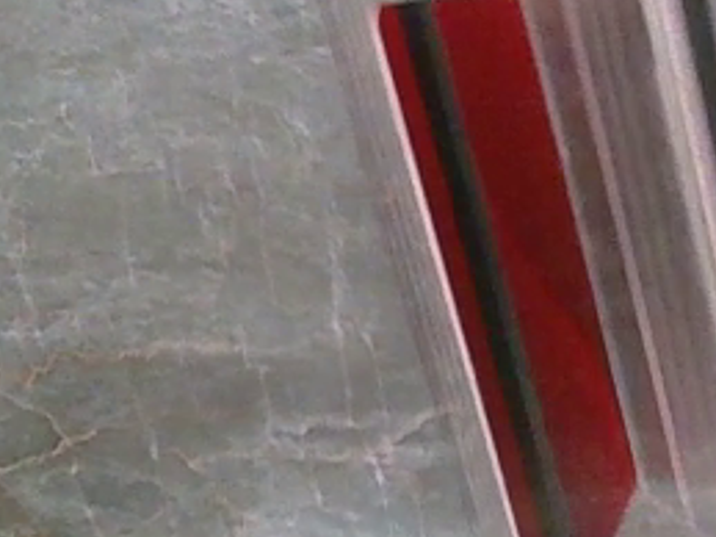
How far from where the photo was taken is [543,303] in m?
0.158

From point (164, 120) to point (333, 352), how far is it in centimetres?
4.9

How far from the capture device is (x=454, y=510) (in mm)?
195

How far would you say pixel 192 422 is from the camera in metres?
0.201

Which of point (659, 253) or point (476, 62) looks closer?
point (476, 62)

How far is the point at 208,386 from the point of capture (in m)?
0.199

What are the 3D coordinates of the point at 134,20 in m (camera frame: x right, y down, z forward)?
(-0.037, -0.041, 0.187)

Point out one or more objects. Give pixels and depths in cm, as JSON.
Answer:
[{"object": "credit cards", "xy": [523, 341], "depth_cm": 14.9}]

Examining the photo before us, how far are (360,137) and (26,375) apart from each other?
0.254 ft

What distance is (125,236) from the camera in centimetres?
19.6

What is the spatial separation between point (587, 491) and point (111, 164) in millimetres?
98

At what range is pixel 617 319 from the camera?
18.0 cm

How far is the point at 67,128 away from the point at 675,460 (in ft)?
0.396

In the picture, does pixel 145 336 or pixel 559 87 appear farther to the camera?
pixel 145 336

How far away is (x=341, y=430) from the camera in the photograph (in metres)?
0.196

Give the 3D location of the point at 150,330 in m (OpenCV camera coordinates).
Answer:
(-0.037, 0.011, 0.199)

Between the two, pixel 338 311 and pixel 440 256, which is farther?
pixel 338 311

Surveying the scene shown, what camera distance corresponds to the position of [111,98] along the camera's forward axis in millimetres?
191
